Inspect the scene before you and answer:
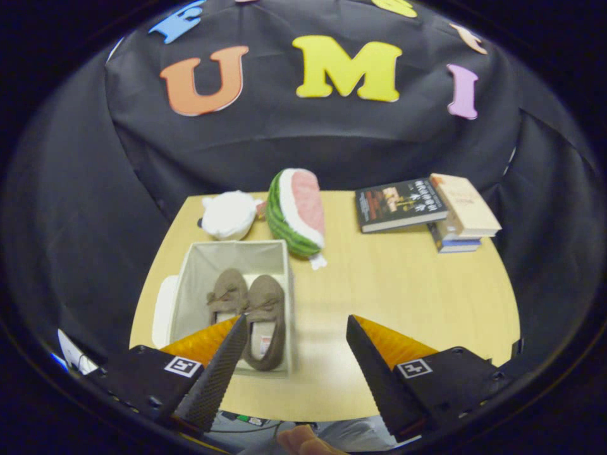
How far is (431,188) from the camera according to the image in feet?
1.747

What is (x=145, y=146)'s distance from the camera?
0.602 m

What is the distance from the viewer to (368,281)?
1.497ft

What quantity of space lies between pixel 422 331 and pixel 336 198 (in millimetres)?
530

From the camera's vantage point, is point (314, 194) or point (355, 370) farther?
point (314, 194)

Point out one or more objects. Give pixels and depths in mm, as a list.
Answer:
- open grey storage box [224, 256]: 394 mm
- watermelon plush [295, 212]: 466 mm
- white plush [227, 215]: 500 mm

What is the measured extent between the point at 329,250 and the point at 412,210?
26.7 cm

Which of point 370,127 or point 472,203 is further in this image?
point 370,127

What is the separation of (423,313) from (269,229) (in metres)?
0.491

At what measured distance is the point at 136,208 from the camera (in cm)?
70.3

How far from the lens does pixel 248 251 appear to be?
1.242ft

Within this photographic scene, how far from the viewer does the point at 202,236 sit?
0.575m

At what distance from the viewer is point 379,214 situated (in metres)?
0.546

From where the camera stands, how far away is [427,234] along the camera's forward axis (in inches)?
21.52

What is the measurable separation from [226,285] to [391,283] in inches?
14.77

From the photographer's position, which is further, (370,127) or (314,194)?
(370,127)

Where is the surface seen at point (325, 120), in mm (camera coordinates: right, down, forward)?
(76, -426, 611)

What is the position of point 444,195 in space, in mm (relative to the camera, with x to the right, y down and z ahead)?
(437, -116, 513)
